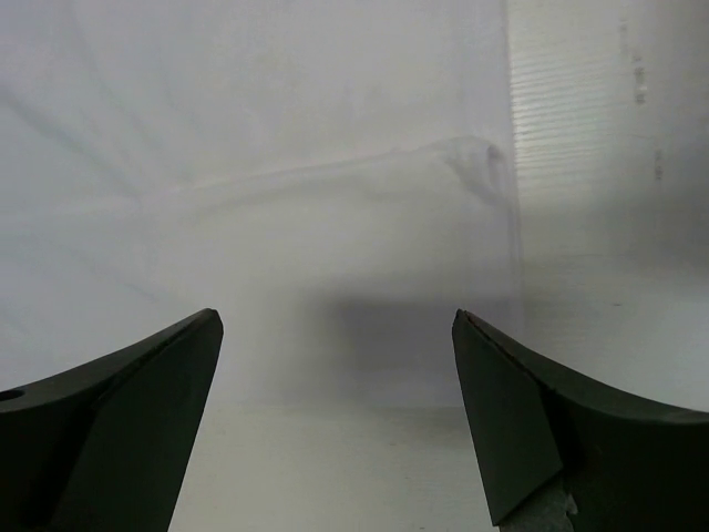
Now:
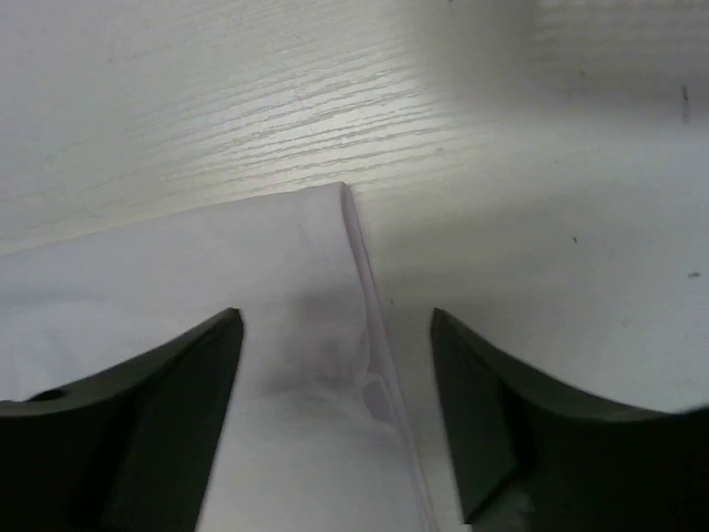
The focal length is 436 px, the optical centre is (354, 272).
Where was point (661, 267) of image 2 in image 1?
out of view
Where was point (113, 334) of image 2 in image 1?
[284, 396]
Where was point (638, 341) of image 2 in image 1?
out of view
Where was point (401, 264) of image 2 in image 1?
hidden
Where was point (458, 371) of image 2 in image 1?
on the gripper
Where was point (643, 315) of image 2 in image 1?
out of view
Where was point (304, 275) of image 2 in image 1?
hidden
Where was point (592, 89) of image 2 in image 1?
out of view
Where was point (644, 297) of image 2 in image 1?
out of view
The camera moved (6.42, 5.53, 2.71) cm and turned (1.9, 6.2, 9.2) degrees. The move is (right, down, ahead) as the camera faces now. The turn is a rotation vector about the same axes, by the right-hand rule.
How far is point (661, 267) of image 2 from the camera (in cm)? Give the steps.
In image 1: out of view, so can't triangulate
Estimated depth ≈ 18.0 cm
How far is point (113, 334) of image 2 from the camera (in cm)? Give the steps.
In image 1: (284, 396)
Lens distortion: small
Without the rotation = (284, 396) rotated by (-1.9, -6.2, -9.2) degrees = (257, 428)
Disparity in x = 257 - 113 = 144 px
Pixels from centre = 257 - 354 = -97 px
Depth = (focal length · move right - pixels from centre · move ahead) / disparity = (436 · 6.42 - (-97) · 2.71) / 144 = (2799.12 - (-262.87)) / 144 = 3061.99 / 144 = 21.3 cm
